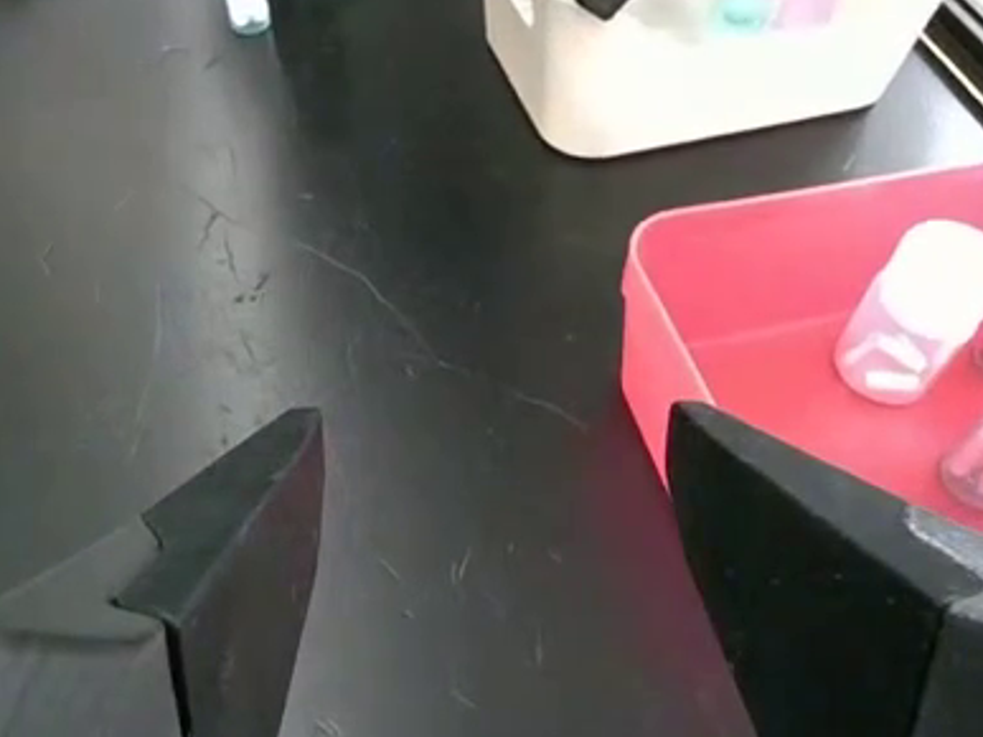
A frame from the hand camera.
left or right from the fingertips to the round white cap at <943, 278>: right
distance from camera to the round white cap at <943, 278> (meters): 0.254
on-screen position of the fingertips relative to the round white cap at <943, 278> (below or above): below
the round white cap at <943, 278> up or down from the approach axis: down
